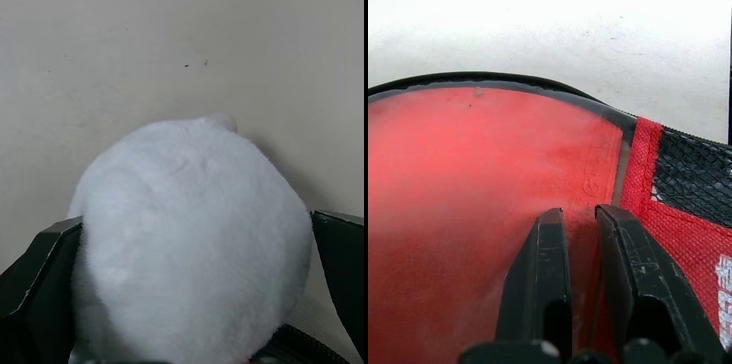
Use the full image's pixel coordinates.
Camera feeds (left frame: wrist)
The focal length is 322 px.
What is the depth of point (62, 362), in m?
0.070
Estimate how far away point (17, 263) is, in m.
0.071
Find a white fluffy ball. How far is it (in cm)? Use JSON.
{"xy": [192, 245], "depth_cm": 7.2}
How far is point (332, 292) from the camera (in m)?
0.088
